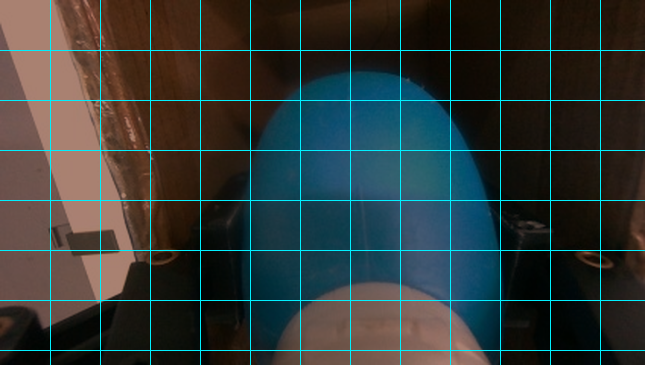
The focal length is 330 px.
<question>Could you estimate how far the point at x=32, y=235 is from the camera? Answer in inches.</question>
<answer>Roughly 41.5 inches</answer>
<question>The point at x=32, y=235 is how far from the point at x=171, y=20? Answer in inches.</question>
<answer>Roughly 52.7 inches</answer>
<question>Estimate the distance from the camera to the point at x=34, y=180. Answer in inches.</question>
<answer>Roughly 39.3 inches</answer>
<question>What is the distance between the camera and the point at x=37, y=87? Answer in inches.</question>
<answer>Roughly 9.9 inches</answer>
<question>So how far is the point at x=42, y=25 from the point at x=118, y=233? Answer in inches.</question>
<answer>Roughly 6.5 inches</answer>
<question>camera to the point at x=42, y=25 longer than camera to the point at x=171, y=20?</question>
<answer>Yep</answer>
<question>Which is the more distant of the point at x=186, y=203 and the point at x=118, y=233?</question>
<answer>The point at x=118, y=233</answer>
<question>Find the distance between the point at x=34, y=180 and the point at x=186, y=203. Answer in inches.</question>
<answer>Roughly 49.5 inches</answer>
